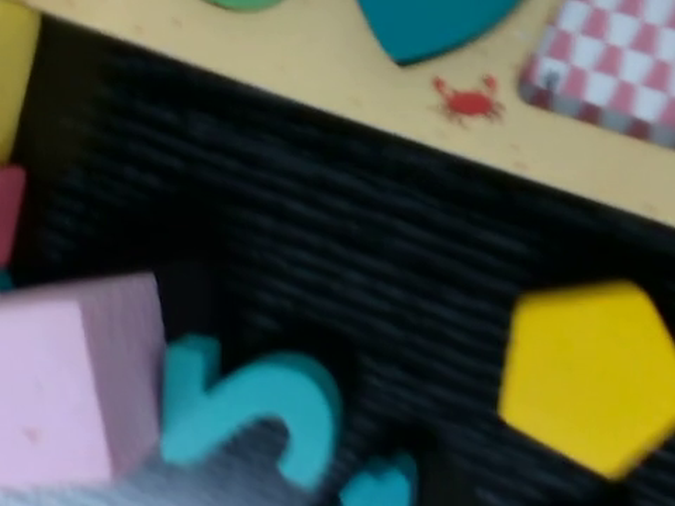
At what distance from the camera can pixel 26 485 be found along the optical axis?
0.14m

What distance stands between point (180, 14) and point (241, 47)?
13mm

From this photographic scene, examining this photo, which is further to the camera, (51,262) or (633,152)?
(51,262)

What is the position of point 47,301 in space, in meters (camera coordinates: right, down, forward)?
(-0.048, 0.008, 0.137)

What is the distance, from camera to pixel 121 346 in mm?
148

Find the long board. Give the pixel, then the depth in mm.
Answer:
(318, 79), 144 mm

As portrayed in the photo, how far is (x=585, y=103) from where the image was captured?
0.14m

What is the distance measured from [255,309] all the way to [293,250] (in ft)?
0.05

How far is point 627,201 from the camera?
5.41 inches

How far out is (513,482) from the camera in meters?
0.16

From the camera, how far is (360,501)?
155 millimetres

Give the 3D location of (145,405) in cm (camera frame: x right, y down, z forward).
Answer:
(-3.5, 2.8, 15.4)

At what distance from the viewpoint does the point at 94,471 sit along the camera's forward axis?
14.0 cm

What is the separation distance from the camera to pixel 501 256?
5.91 inches

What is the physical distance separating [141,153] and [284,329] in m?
0.04

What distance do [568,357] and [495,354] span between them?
1.5 cm
